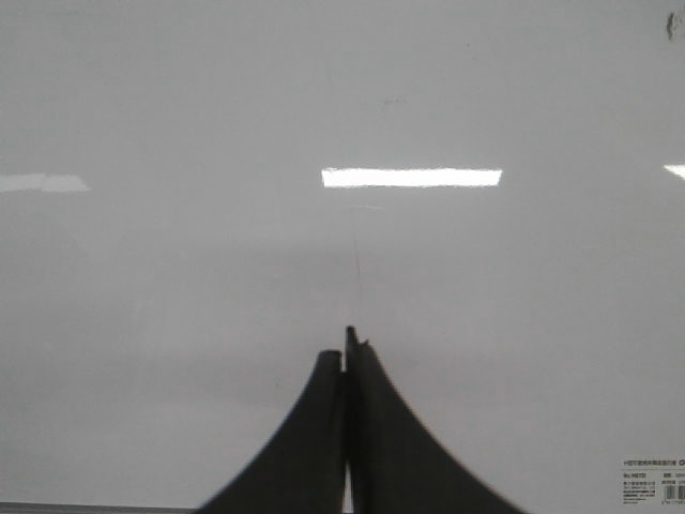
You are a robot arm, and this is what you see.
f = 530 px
- the small printed label located at (651, 484) lateral position vs fingertips: right by 18 cm
- gripper approach distance the small printed label located at (651, 484): 15 cm
